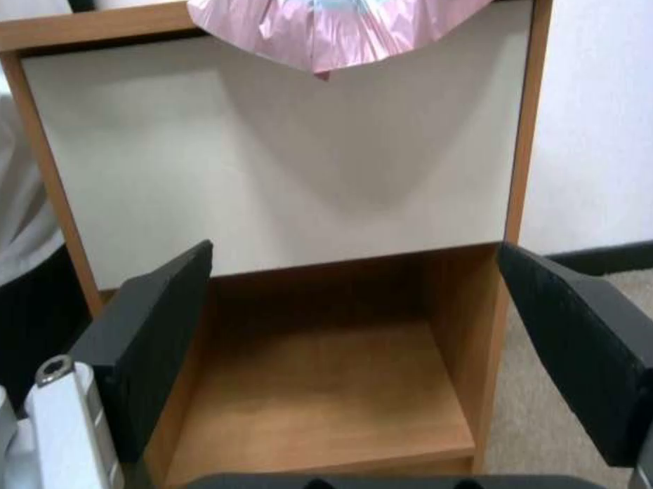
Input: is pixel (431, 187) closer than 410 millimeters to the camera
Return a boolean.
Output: True
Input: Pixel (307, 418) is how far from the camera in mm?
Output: The depth is 454 millimeters.
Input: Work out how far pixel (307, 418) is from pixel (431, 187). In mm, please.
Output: Estimated: 294 millimeters.
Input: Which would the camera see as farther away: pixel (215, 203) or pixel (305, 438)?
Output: Probably pixel (305, 438).
